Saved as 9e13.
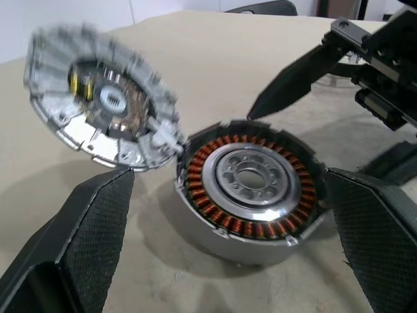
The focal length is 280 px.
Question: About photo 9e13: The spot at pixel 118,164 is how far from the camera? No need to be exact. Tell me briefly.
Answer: The spot at pixel 118,164 sits 0.15 m from the camera.

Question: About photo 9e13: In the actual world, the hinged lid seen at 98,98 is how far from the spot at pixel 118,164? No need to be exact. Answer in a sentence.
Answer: From the hinged lid seen at 98,98 to the spot at pixel 118,164 it is 0.04 m.

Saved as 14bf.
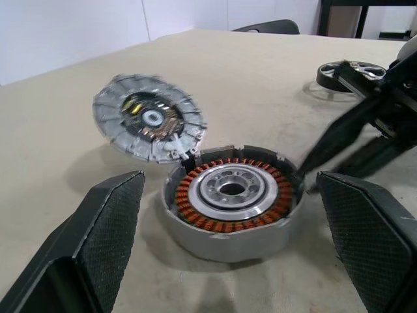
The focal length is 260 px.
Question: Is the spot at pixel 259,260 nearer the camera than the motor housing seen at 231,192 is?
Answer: yep

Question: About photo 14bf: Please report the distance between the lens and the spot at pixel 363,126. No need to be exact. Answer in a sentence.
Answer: The distance from the camera to the spot at pixel 363,126 is 0.17 m.

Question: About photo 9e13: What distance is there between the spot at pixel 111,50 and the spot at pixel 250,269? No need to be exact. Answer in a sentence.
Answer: The 3D distance between the spot at pixel 111,50 and the spot at pixel 250,269 comes to 0.13 m.

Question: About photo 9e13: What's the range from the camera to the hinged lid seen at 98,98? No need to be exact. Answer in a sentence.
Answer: The hinged lid seen at 98,98 appears at a camera distance of 0.14 m.

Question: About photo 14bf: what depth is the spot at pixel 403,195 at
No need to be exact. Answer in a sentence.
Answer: In camera coordinates, the spot at pixel 403,195 has a depth of 0.17 m.

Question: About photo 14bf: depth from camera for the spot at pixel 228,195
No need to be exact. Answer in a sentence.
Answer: The spot at pixel 228,195 has a depth from the camera of 0.18 m.

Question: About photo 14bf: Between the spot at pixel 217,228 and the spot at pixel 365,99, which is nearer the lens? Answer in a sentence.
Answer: Of the spot at pixel 365,99 and the spot at pixel 217,228, nearest the camera position is the spot at pixel 217,228.

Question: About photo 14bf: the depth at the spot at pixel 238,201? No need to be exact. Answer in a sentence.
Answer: The camera sees the spot at pixel 238,201 at a depth of 0.16 m.

